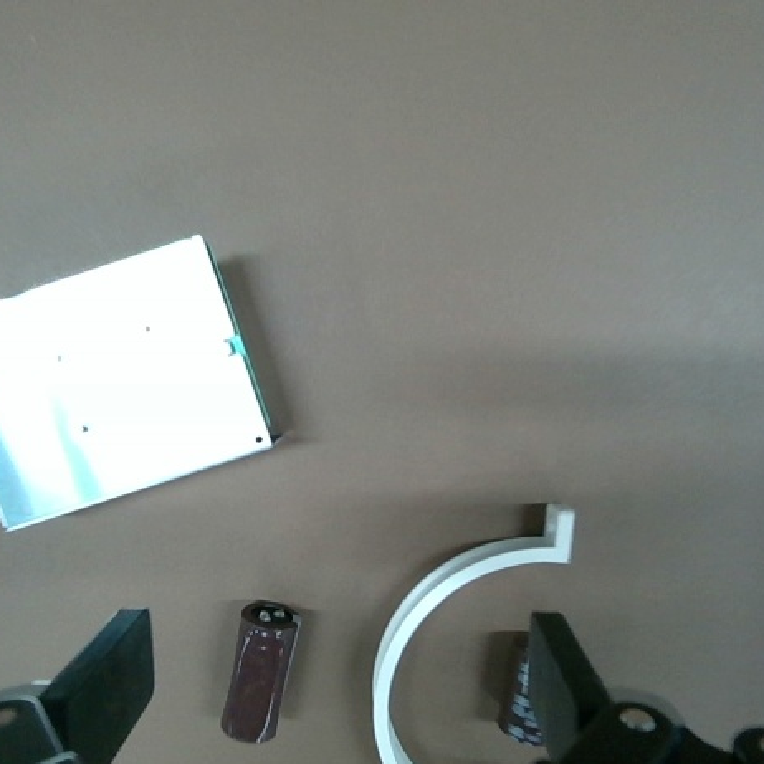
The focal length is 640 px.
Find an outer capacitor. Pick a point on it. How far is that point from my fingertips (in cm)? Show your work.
Where the fingertips would meet: at (340, 646), depth ≈ 16.4 cm
Outer capacitor: at (262, 667), depth ≈ 31.4 cm
Forward = object depth - fingertip depth = 31.4 - 16.4 = 15.0 cm
Right of the fingertips ≈ -4.8 cm
Down from the fingertips ≈ 6.7 cm
Total distance = √(forward² + right² + down²) = √(15.0² + (-4.8)² + 6.7²) = 17.1 cm
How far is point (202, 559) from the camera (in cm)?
33.2
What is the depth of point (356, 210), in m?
0.318
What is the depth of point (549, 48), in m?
0.313
